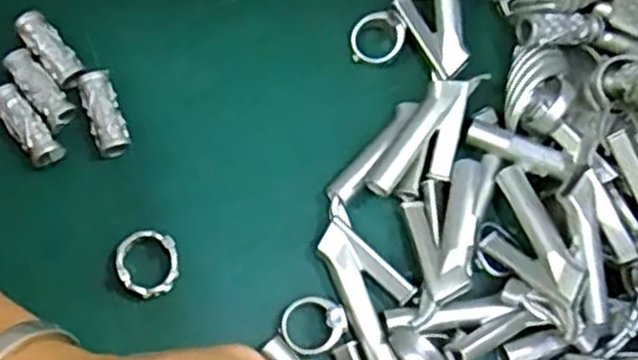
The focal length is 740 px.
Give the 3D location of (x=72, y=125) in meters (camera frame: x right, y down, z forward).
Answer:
(-0.093, -0.021, 0.276)

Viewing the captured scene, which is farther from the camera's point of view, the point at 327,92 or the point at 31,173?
the point at 327,92

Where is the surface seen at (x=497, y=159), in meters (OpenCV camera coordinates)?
(0.069, -0.008, 0.291)

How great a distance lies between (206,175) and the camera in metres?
0.284

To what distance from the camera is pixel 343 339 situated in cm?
26.0

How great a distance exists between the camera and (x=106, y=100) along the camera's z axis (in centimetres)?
27.5

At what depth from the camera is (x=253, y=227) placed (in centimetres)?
28.0

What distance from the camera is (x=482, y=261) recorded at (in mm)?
285

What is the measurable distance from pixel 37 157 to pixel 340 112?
11.8cm

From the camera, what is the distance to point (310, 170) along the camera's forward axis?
11.45 inches

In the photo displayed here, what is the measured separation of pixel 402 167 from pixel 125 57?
0.377 ft

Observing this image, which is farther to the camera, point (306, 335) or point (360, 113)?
point (360, 113)

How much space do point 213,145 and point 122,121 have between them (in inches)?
1.41

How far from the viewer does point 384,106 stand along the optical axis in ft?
0.988

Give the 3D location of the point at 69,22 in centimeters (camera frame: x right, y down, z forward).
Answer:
(-9.7, -6.1, 28.4)

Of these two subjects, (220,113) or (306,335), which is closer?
(306,335)

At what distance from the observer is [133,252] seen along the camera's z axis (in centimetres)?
26.8

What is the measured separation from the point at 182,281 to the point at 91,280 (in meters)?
0.033

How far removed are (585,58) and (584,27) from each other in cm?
1.5

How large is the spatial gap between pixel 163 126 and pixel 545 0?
15.6cm

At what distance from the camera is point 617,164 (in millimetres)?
277
